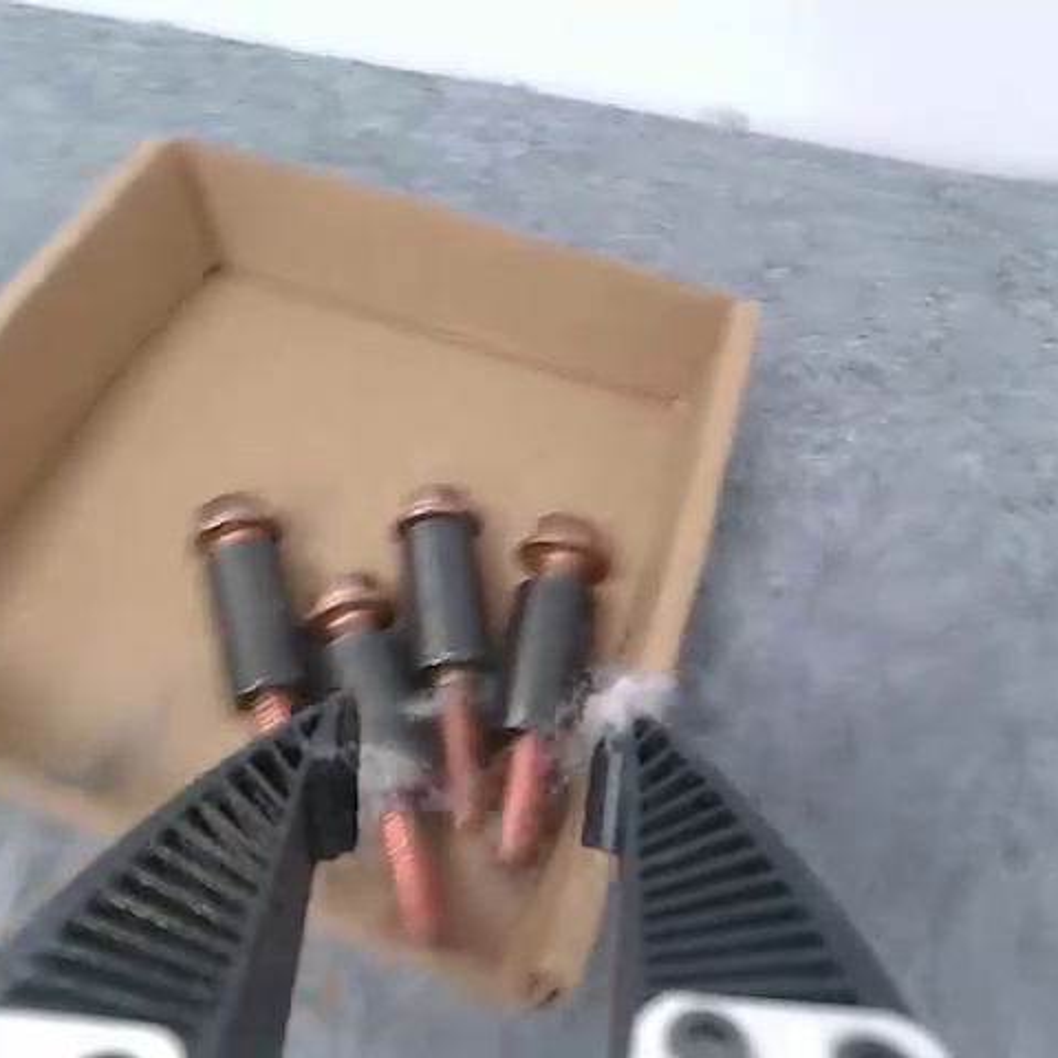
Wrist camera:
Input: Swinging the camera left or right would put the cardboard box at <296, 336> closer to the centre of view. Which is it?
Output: Left.
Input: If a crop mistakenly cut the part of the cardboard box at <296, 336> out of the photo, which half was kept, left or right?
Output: Right.
